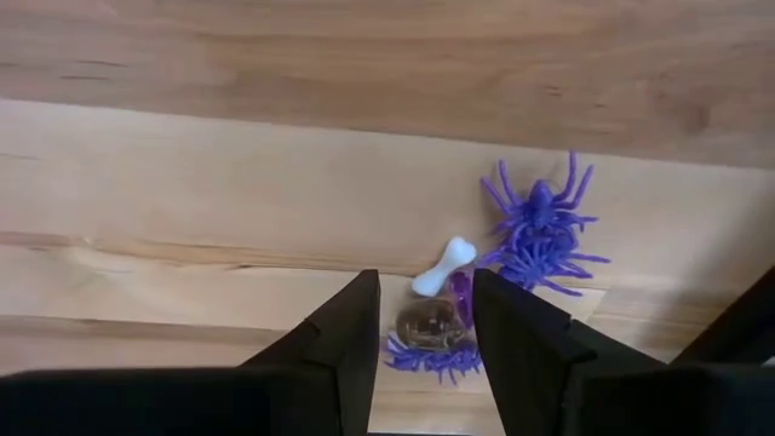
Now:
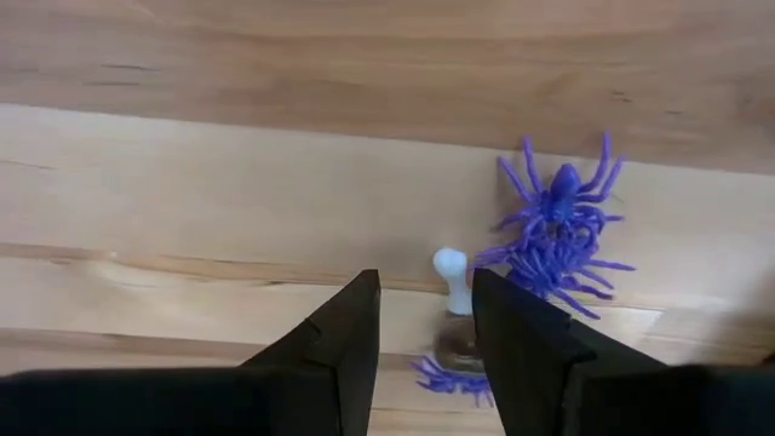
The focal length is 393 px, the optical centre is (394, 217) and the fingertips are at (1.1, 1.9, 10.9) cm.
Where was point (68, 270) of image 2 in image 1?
[44, 257]
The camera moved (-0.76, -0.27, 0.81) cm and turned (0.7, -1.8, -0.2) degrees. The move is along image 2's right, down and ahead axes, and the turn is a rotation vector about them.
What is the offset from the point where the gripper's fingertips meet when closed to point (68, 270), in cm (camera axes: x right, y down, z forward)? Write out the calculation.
Same point in image 1: (44, 257)
Lens distortion: small, but the point shifts too little to triangulate reliably
Depth by eye ≈ 12.0 cm
Right of the camera = (x - centre x) × depth / focal length = (68 - 394) × 12.0 / 393 = -10.0 cm
Down from the camera = (y - centre y) × depth / focal length = (270 - 217) × 12.0 / 393 = 1.6 cm
Offset = (right, down, depth) - fingertips = (-10.0, 1.6, 12.0) - (1.1, 1.9, 10.9) = (-11.1, -0.3, 1.1) cm
Between the fingers? no
